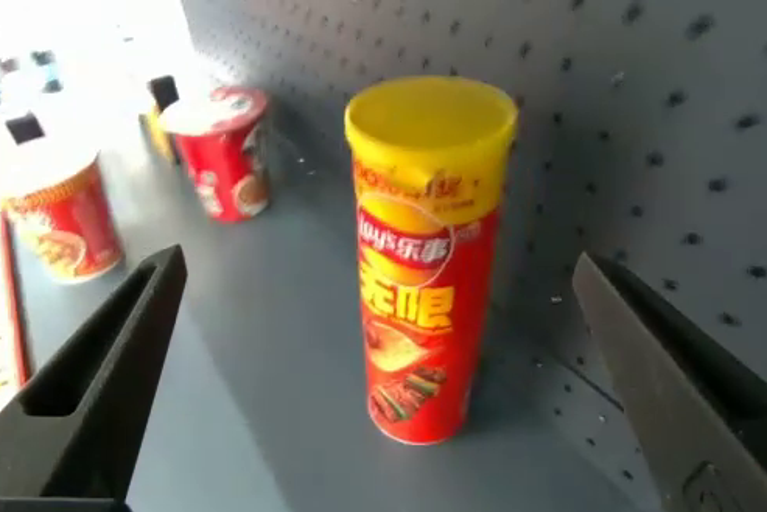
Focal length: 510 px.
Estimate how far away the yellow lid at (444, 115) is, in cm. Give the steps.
True size ≈ 6.8 cm
Edges: (346, 110), (515, 119)
Apparent size = √((515 − 346)² + (119 − 110)²) = 169 px
Depth = focal length × true size / apparent size = 510 × 6.8 / 169 = 20.5 cm
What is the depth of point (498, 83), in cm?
26.1
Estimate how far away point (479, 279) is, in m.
0.243
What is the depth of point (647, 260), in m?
0.224
